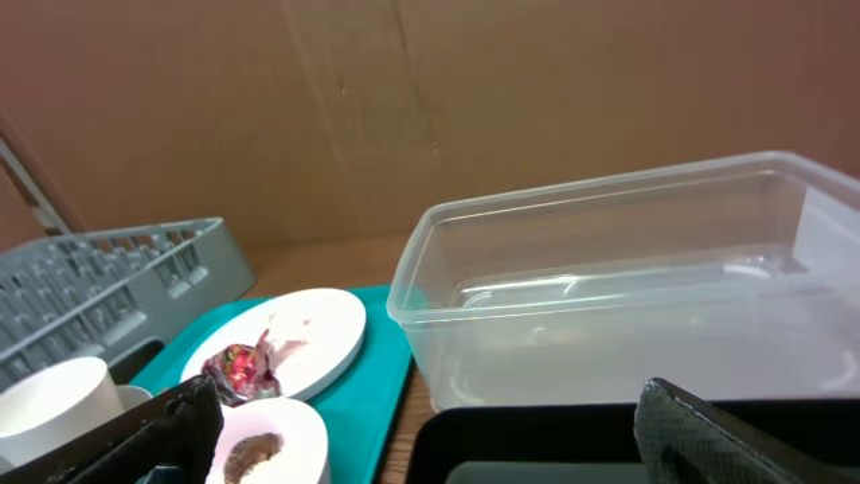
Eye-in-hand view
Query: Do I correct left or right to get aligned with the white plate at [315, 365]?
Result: left
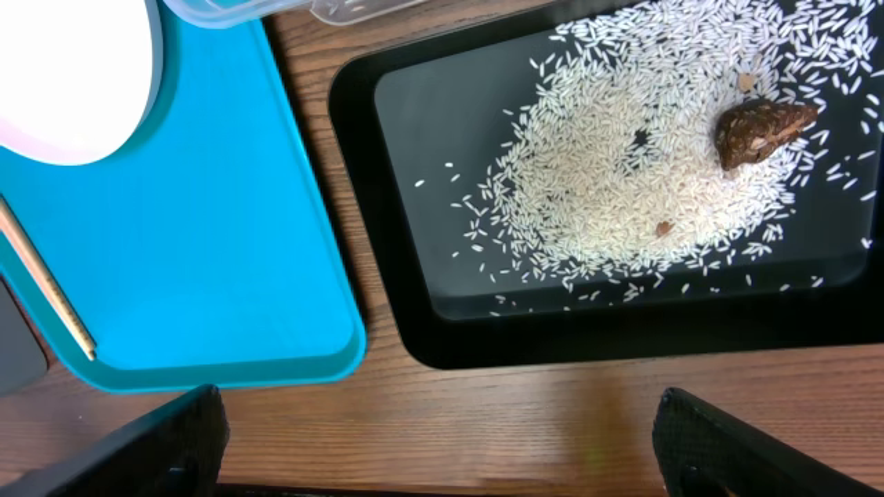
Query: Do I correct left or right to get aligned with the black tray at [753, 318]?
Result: right
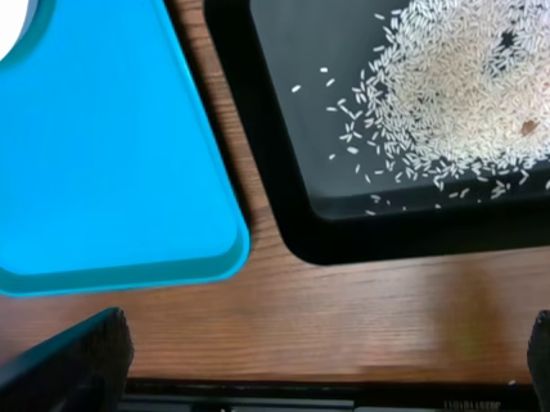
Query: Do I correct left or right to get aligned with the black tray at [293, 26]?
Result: left
